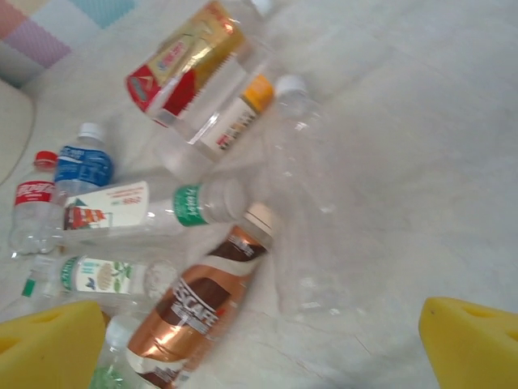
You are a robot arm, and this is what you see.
[request] Would the green-cap bottle at (190, 205) survive a crop that discards everything to the right of the gripper?
[reply] yes
[request] To tap the brown bottle at (203, 308) on the edge farthest from the gripper, which edge should the gripper aim for, right or left as seen by the camera?
[reply] left
[request] Ranking the objects by how close they appear to the image's bottom edge, closest first, does the brown bottle at (203, 308) rank above the green-cap bottle at (190, 205)?
[reply] yes
